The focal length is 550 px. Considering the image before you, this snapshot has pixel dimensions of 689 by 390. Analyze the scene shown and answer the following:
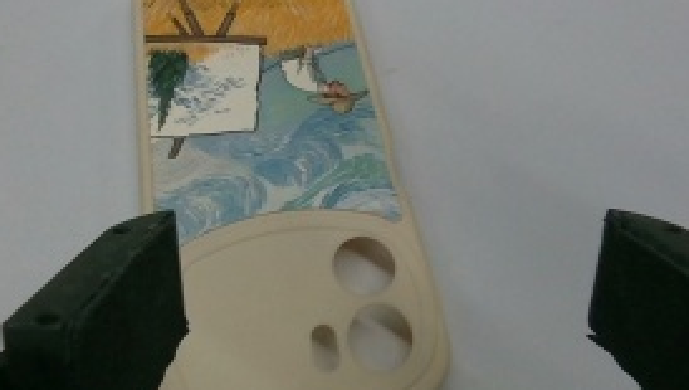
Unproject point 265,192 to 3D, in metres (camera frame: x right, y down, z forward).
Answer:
(-0.024, -0.001, 0.168)

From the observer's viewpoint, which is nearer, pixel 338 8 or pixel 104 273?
pixel 104 273

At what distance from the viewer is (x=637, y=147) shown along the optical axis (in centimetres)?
20.3

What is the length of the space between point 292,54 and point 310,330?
0.097 m

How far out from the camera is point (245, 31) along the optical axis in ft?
0.641

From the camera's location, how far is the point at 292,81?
7.37 inches

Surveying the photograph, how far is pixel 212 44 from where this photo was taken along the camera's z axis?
0.192 m

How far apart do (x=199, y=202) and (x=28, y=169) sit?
6.0 cm

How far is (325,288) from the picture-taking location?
6.24 inches

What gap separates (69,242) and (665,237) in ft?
0.517

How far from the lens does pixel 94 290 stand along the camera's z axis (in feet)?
0.228

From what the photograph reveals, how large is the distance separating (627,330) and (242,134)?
12.5cm

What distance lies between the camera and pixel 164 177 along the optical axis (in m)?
0.168

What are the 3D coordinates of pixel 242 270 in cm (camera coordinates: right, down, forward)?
(-3.0, 2.2, 15.9)

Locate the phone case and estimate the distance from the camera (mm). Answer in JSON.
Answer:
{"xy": [287, 217], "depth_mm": 166}

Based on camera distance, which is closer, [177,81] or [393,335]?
[393,335]

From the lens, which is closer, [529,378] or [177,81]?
[529,378]

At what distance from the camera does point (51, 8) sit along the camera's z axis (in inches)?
8.09
